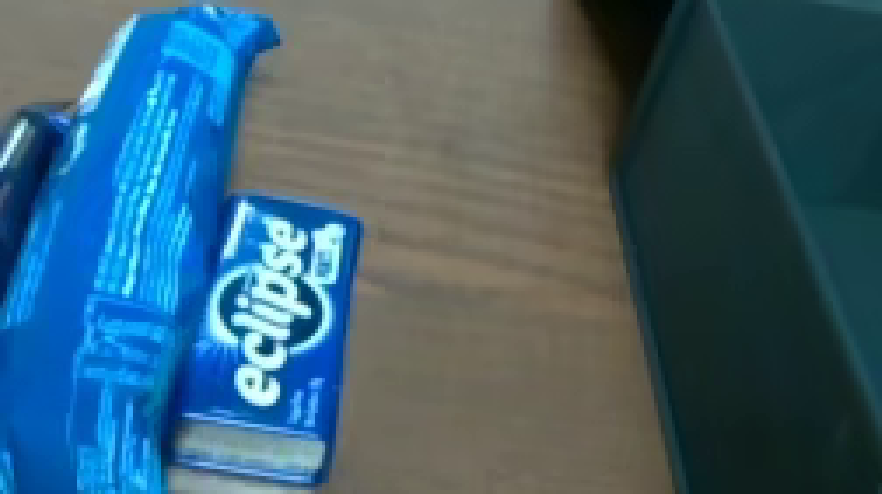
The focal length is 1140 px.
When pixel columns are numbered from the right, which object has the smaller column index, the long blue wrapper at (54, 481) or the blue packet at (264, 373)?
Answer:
The blue packet
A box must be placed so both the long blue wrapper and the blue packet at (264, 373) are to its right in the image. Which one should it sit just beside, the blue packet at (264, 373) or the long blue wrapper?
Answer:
The long blue wrapper
